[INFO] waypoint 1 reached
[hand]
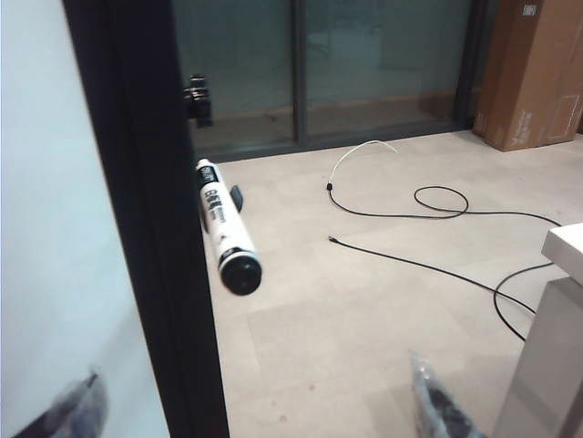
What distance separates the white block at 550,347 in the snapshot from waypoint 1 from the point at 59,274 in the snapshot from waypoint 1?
37.6 centimeters

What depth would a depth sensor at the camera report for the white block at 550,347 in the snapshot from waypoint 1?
35.7 centimeters

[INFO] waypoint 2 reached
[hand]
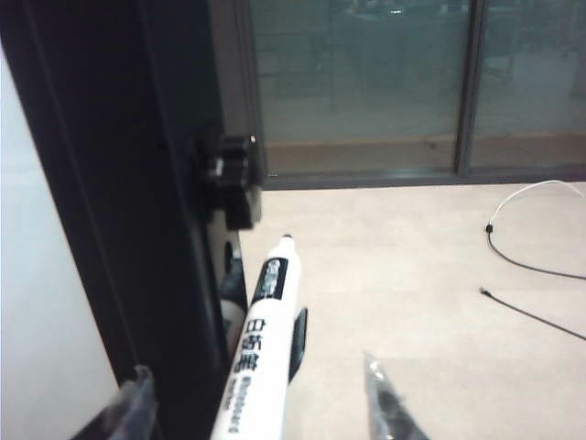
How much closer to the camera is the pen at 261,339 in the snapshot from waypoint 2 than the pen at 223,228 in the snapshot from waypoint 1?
5.4 centimeters

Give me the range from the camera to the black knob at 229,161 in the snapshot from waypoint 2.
9.1 centimeters

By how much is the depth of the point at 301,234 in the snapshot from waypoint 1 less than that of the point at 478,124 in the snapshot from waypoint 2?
35.1 centimeters

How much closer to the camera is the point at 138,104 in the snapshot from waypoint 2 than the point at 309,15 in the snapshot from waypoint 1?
196.4 centimeters

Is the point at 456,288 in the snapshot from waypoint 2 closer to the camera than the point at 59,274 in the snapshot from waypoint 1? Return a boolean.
false

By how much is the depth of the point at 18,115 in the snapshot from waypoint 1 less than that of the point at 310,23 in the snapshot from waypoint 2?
167.6 centimeters

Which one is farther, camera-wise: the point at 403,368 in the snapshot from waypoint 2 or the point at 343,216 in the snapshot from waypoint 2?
the point at 343,216 in the snapshot from waypoint 2

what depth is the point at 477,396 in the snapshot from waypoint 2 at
105.1 centimeters

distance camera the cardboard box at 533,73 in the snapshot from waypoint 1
213.6 centimeters

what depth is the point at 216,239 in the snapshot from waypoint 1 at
16.2 centimeters

